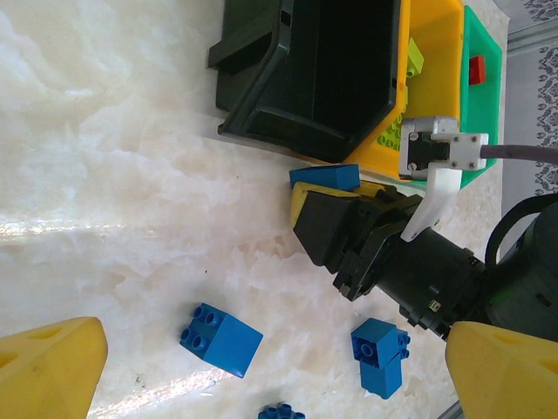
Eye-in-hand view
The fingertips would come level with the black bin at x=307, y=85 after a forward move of 10.1 inches.
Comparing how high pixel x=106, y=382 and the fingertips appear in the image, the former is lower.
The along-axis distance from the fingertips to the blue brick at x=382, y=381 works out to 6.8 inches.
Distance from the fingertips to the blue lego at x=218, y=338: 5.4 inches.
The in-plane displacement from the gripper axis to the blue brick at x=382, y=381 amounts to 4.4 inches to the right and 9.5 inches down.
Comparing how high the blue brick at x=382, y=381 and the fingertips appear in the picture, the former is lower.
